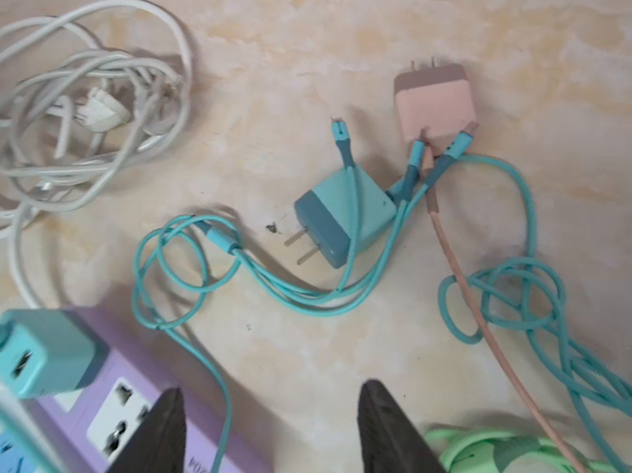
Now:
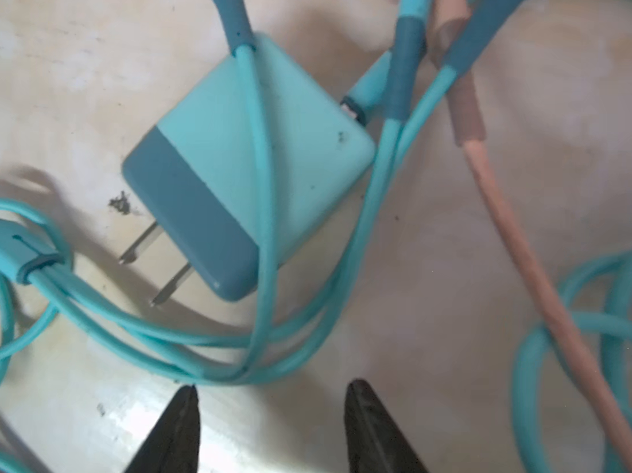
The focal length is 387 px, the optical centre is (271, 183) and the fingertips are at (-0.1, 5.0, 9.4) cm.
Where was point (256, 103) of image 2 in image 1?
[354, 187]
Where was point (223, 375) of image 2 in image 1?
[318, 308]
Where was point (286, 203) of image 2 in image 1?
[361, 226]
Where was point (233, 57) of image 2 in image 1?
[345, 169]
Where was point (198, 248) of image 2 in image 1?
[326, 238]
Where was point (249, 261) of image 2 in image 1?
[346, 244]
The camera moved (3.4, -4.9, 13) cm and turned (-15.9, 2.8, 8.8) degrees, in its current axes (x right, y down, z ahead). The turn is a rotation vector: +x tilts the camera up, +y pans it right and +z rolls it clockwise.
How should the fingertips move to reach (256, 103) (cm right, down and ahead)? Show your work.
Match in image 1: (354, 187)
Lens distortion: small
Corrected for the turn = (354, 187) rotated by (15.9, -2.8, -8.8) degrees = (329, 66)
Shift in x = 329 - 256 = 73 px
Pixels from centre = 329 - 271 = 58 px
Depth = (focal length * move right - pixels from centre * move ahead) / shift = (387 * 3.4 - 58 * 13) / 73 = (1315.8 - 754) / 73 = 561.8 / 73 = 7.7 cm
Right of the camera = (x - centre x) * depth / focal length = (256 - 271) * 7.7 / 387 = -0.3 cm
Down from the camera = (y - centre y) * depth / focal length = (103 - 183) * 7.7 / 387 = -1.6 cm
From the fingertips = (right, down, depth) - fingertips = (-0.3, -1.6, 7.7) - (-0.1, 5.0, 9.4) = (-0.2, -6.6, -1.7) cm
Between the fingers? no
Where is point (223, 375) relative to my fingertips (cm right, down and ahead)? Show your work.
Match in image 1: (318, 308)
Lens distortion: small
Corrected for the turn = (318, 308) rotated by (15.9, -2.8, -8.8) degrees = (307, 190)
Shift in y = 190 - 375 = -185 px
Pixels from centre = 190 - 183 = 7 px
Depth = (focal length * move down - pixels from centre * move ahead) / shift = (387 * (-4.9) - 7 * 13) / (-185) = (-1896.3 - 91) / (-185) = -1987.3 / (-185) = 10.7 cm
Right of the camera: about -1.4 cm
Down from the camera: about 5.0 cm
From the fingertips = (right, down, depth) - fingertips = (-1.4, 5.0, 10.7) - (-0.1, 5.0, 9.4) = (-1.3, 0.0, 1.3) cm
Between the fingers? maybe
